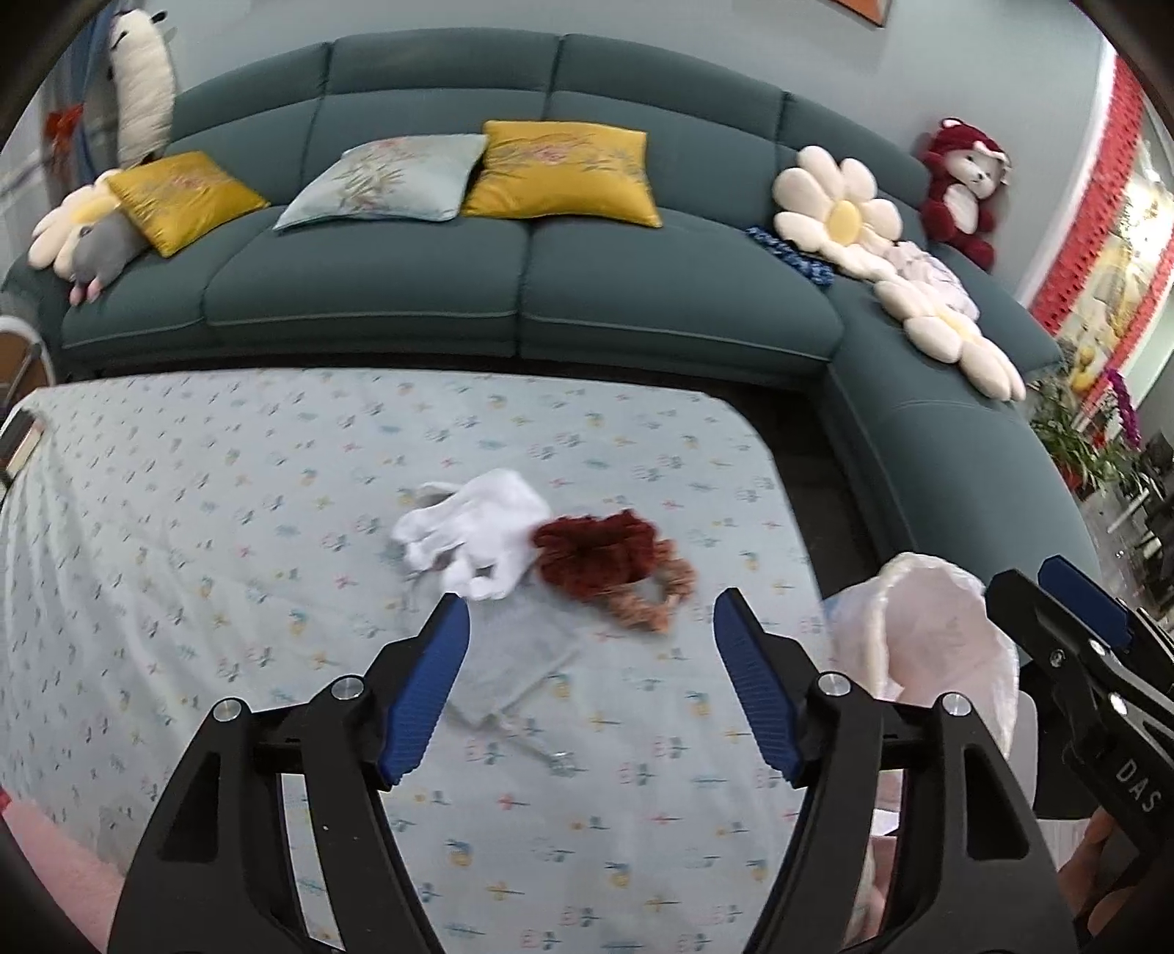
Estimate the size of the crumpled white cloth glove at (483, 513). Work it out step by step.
Physical span ≈ 9.9 cm
Edge pixels: (438, 581), (513, 470)
Span in pixels = √((513 − 438)² + (581 − 470)²) = 134 px
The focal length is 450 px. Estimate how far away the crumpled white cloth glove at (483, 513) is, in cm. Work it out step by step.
Depth = focal length × physical span / span in pixels = 450 × 9.9 / 134 = 33.2 cm
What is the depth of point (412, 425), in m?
0.40
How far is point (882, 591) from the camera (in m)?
0.32
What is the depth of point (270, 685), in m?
0.23
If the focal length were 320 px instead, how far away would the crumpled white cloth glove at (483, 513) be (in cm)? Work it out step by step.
Depth = focal length × physical span / span in pixels = 320 × 9.9 / 134 = 23.6 cm
